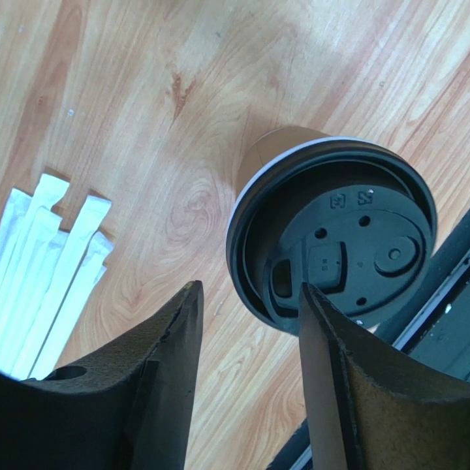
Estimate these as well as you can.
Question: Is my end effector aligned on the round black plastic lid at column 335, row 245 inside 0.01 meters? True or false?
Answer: False

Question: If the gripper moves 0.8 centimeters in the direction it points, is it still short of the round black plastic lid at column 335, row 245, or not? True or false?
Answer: True

